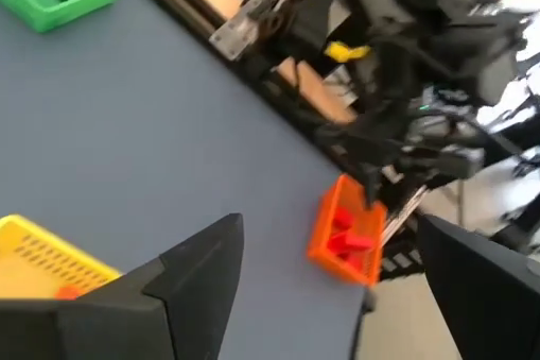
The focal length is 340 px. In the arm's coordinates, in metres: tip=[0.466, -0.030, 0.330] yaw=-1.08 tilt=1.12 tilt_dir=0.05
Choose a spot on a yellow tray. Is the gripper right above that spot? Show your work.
Yellow tray: at (19, 263)
Where the gripper would land: (78, 345)
Error right in the image ≈ -0.069 m
Error up in the image ≈ 0.060 m
Image right, in the arm's axes = (cos(yaw), sin(yaw)) = (cos(-1.08), sin(-1.08)) = (0.471, -0.882)
Image up, in the arm's axes = (-sin(yaw), cos(yaw)) = (0.882, 0.471)
Move = error right × image right + error up × image up = -0.069 × (0.471, -0.882) + 0.060 × (0.882, 0.471) = (0.020, 0.089) m
New position = tip + move = (0.466, -0.030) + (0.020, 0.089) = (0.486, 0.059) m
Distance to move = √(0.020² + 0.089²) = 0.091 m
Lined up (within 0.02 m)? 0.091 ≥ 0.02, so no
